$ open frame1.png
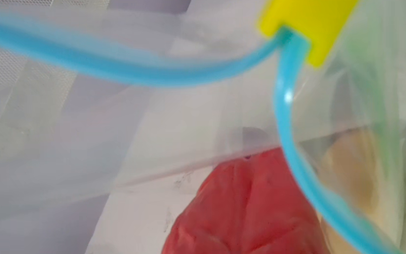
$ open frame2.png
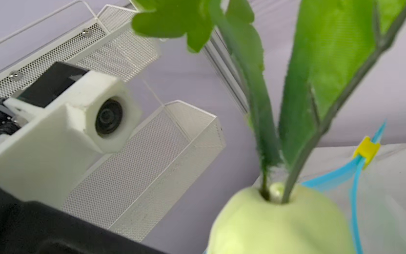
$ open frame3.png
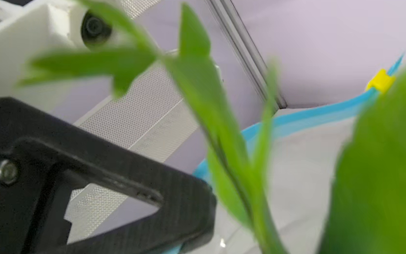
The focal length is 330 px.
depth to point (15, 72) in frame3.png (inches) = 6.1
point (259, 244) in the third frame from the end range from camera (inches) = 4.0
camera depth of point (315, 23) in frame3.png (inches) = 20.7
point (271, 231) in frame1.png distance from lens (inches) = 4.1
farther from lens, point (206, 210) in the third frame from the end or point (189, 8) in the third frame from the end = point (189, 8) in the third frame from the end
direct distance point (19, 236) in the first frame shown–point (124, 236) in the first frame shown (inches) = 7.9
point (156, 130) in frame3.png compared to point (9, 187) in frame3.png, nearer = point (9, 187) in frame3.png
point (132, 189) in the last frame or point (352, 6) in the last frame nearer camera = point (132, 189) in the last frame
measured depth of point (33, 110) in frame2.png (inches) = 6.9
